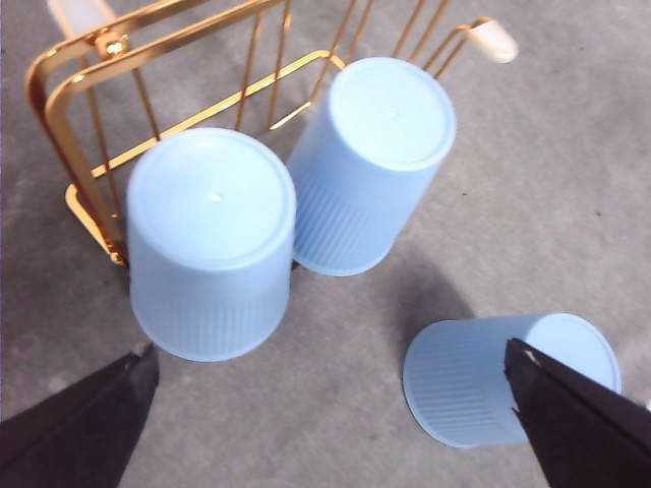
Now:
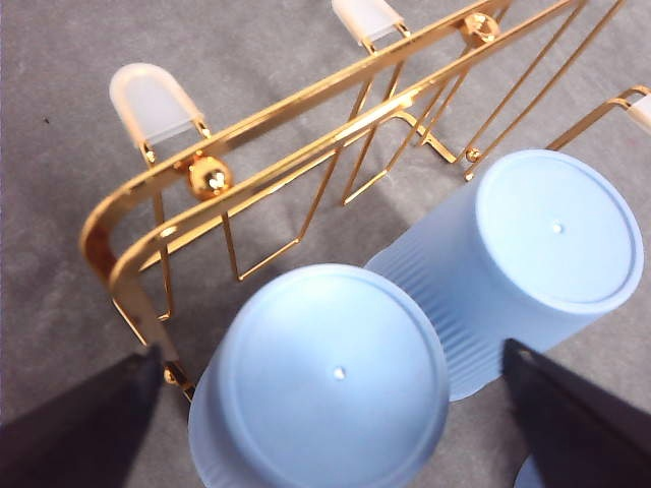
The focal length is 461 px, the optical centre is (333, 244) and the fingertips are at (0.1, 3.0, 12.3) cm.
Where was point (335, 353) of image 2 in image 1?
[215, 185]
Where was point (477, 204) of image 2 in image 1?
[330, 95]
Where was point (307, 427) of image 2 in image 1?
[191, 226]
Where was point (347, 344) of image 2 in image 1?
[224, 180]
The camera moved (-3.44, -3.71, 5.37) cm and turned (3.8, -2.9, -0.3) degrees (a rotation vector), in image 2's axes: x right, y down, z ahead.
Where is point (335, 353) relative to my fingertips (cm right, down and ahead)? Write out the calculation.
Match in image 1: (215, 185)
Lens distortion: small
With the camera's turn undone = (215, 185) rotated by (-3.8, 2.9, 0.3) degrees = (240, 216)
Parallax in y = 216 - 353 = -137 px
Pixels from centre = 216 - 244 = -28 px
Depth = (focal length * move down - pixels from centre * move ahead) / parallax = (461 * (-3.71) - (-28) * 5.37) / (-137) = (-1710.31 - (-150.36)) / (-137) = -1559.95 / (-137) = 11.4 cm
Right of the camera = (x - centre x) * depth / focal length = (335 - 333) * 11.4 / 461 = 0.0 cm
Down from the camera = (y - centre y) * depth / focal length = (353 - 244) * 11.4 / 461 = 2.7 cm
Offset = (right, down, depth) - fingertips = (0.0, 2.7, 11.4) - (0.1, 3.0, 12.3) = (-0.1, -0.3, -0.9) cm
If I closed now, would that point be between the fingertips? yes
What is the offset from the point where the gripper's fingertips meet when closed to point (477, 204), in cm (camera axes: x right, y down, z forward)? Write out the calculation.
Match in image 1: (330, 95)
Lens distortion: small
With the camera's turn undone = (330, 95) rotated by (-3.8, 2.9, 0.3) degrees = (354, 128)
Parallax in x = 354 - 477 = -123 px
Pixels from centre = 354 - 333 = 21 px
Depth = (focal length * move right - pixels from centre * move ahead) / parallax = (461 * (-3.44) - 21 * 5.37) / (-123) = (-1585.84 - 112.77) / (-123) = -1698.61 / (-123) = 13.8 cm
Right of the camera = (x - centre x) * depth / focal length = (477 - 333) * 13.8 / 461 = 4.3 cm
Down from the camera = (y - centre y) * depth / focal length = (204 - 244) * 13.8 / 461 = -1.2 cm
Offset = (right, down, depth) - fingertips = (4.3, -1.2, 13.8) - (0.1, 3.0, 12.3) = (4.2, -4.2, 1.5) cm
If I closed now, would that point be between the fingertips? no
